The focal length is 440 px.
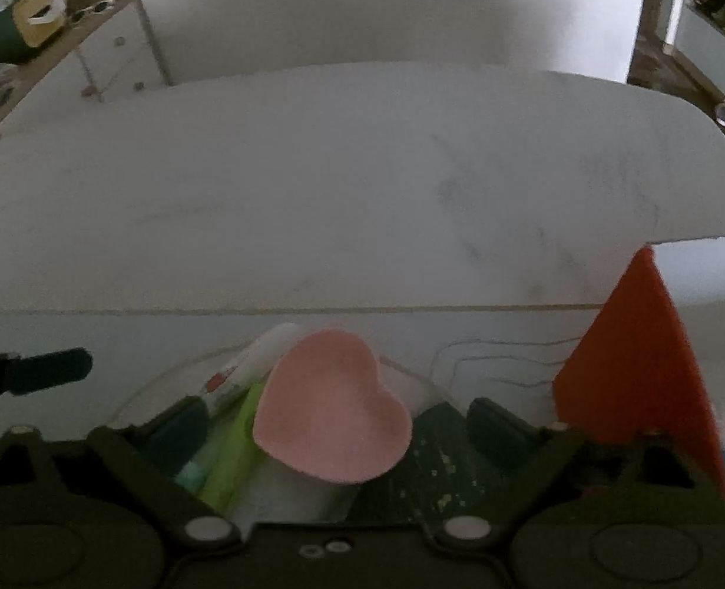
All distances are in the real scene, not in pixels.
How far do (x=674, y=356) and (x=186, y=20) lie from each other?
1100 millimetres

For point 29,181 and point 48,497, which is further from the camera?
point 29,181

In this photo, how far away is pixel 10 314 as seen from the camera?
24.7 centimetres

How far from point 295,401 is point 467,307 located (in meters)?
0.101

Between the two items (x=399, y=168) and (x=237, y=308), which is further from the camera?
(x=399, y=168)

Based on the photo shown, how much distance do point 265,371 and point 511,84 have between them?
12.49 inches

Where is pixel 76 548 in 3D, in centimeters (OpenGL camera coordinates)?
(-3.9, -3.5, -4.3)

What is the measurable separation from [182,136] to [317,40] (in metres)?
0.717

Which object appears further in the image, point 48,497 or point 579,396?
point 579,396

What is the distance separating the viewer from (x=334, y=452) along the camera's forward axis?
168 millimetres

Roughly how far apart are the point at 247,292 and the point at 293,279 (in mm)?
27

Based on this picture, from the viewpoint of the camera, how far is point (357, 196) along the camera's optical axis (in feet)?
0.908

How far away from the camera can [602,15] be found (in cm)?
76.4

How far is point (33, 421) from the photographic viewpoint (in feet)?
0.654

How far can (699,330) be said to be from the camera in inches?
7.18

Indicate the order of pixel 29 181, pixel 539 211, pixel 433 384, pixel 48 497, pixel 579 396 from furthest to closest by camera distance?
pixel 29 181 → pixel 539 211 → pixel 433 384 → pixel 579 396 → pixel 48 497

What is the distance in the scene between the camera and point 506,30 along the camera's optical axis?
0.844 metres

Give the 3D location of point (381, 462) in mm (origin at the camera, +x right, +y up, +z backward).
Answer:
(8, -67, -165)

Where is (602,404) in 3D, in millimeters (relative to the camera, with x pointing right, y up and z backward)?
(83, -37, -131)

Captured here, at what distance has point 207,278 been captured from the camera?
0.248 metres

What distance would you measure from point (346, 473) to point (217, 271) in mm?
147

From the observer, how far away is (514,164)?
28.5 cm

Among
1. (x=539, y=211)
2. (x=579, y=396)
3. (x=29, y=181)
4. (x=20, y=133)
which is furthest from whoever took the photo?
(x=20, y=133)
